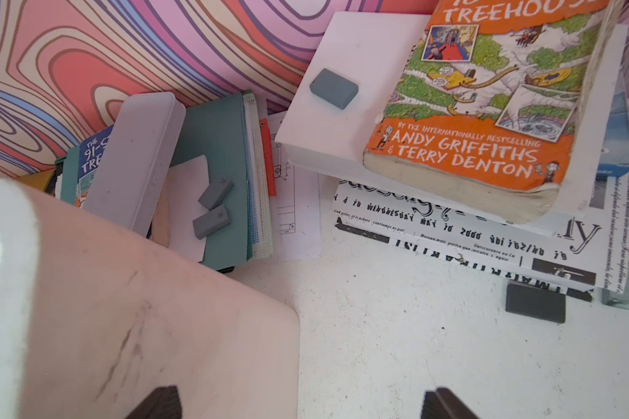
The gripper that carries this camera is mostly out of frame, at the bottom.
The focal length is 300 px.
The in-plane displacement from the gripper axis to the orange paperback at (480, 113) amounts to 128 millimetres to the right and 64 millimetres up.
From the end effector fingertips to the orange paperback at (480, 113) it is 227 millimetres.
